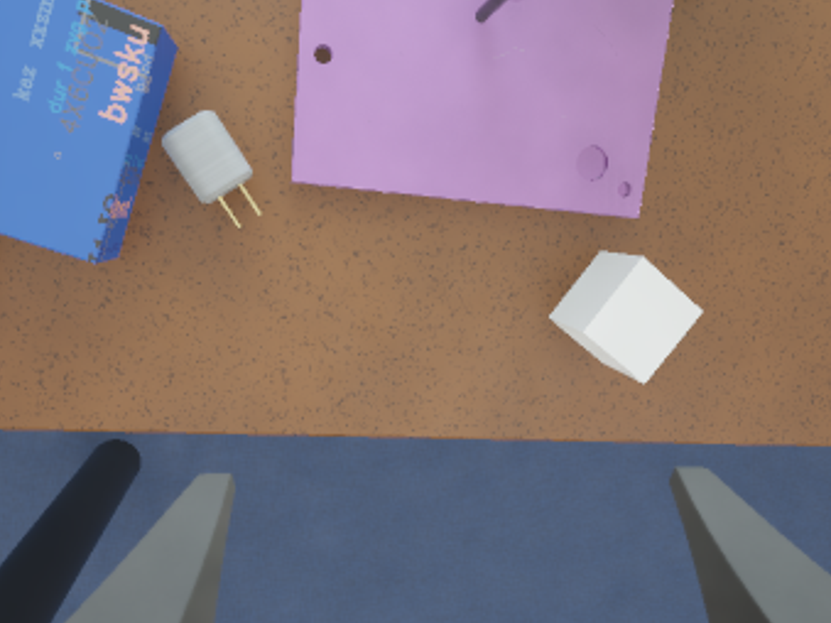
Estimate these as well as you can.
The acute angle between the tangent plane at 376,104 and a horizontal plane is 0 deg.
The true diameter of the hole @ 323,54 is 0.4 inches.
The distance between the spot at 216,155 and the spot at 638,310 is 9.4 inches.
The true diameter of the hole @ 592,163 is 0.8 inches.
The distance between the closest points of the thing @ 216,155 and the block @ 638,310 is 7.2 inches.
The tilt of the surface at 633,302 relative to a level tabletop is 0 deg.
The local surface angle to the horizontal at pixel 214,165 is 1 deg.
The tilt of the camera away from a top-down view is 14 deg.
